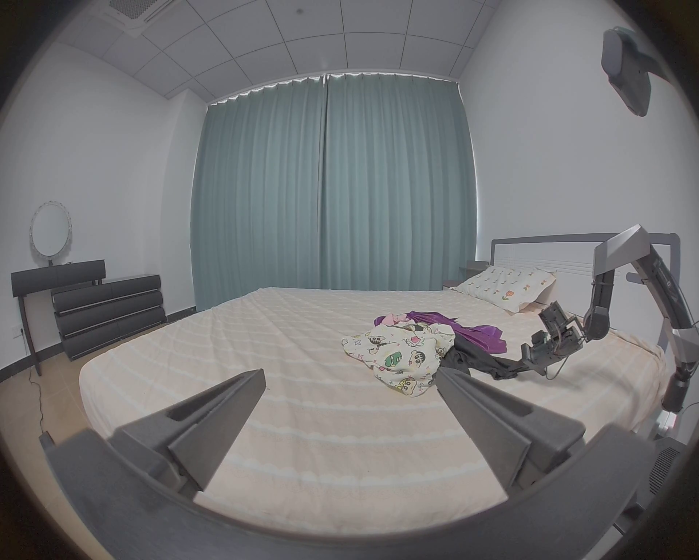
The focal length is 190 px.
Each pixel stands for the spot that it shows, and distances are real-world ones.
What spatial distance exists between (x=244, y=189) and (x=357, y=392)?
7.326ft

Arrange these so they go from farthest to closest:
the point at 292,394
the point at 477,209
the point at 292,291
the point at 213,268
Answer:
the point at 213,268
the point at 477,209
the point at 292,291
the point at 292,394

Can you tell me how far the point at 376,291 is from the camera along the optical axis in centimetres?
147.5

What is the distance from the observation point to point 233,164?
1.770 m

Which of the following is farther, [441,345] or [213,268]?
[213,268]

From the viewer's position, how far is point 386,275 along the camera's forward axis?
184.1 centimetres

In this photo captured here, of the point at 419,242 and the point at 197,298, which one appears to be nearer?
the point at 419,242

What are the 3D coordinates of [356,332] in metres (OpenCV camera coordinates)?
(0.028, 0.196, 0.688)

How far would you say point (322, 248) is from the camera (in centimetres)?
183.7

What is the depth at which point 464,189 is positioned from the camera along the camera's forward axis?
1680 mm

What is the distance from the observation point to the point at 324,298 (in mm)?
1213

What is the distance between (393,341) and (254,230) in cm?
189.6

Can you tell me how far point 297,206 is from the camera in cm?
179.4

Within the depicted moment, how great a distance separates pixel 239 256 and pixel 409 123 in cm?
235.0

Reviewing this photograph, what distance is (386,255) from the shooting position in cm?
181.2

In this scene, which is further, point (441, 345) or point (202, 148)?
point (202, 148)

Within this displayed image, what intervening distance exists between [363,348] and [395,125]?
7.133 feet

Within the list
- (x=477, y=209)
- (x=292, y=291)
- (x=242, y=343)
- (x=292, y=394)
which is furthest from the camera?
(x=477, y=209)

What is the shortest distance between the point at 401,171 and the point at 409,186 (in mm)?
170

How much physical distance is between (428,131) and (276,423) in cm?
247.8

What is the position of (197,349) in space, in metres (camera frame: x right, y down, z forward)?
(-0.479, 0.218, 0.476)

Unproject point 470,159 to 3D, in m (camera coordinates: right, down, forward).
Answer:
(1.307, -1.295, 1.589)

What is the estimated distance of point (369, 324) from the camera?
0.777 metres
